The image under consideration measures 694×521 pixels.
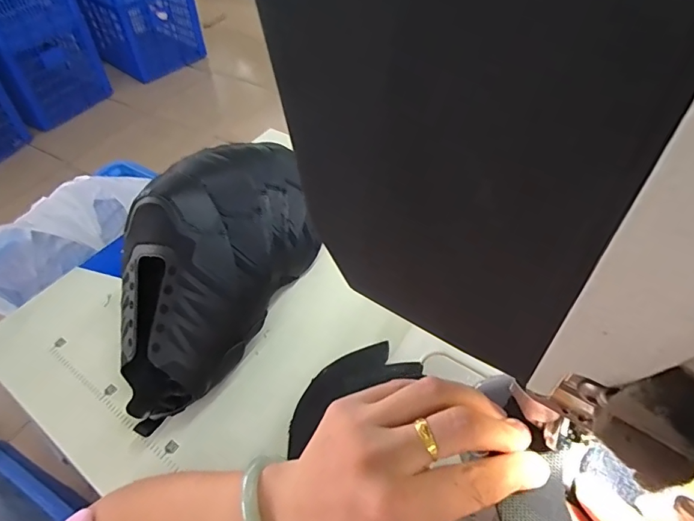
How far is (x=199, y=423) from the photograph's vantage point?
441mm

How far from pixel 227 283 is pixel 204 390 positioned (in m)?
0.102

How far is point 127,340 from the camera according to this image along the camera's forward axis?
0.418m

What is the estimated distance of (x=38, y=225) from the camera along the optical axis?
86.9 cm

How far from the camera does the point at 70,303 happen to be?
525mm

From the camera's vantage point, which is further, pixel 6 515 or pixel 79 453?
pixel 6 515

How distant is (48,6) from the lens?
2.019m

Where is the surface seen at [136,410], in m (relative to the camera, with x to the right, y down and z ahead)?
(-0.205, 0.145, 0.429)

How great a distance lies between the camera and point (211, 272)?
0.408m

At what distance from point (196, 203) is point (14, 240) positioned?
2.191 feet

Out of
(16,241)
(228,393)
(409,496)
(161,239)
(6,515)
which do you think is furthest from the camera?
(16,241)

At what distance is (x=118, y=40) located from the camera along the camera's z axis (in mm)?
2396

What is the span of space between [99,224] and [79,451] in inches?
25.57

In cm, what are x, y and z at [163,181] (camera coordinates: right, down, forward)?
(-17.4, -7.4, 42.0)

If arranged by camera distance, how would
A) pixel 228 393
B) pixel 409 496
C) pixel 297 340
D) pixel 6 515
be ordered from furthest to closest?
pixel 6 515 → pixel 297 340 → pixel 228 393 → pixel 409 496

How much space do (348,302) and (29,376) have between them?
0.349 metres

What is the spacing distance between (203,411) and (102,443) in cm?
9.8

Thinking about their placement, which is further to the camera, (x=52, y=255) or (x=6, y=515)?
(x=52, y=255)

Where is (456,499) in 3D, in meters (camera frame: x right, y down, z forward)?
(0.045, 0.100, 0.197)

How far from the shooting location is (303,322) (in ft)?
1.703

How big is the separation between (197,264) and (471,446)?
0.934ft

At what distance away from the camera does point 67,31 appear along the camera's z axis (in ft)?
6.788
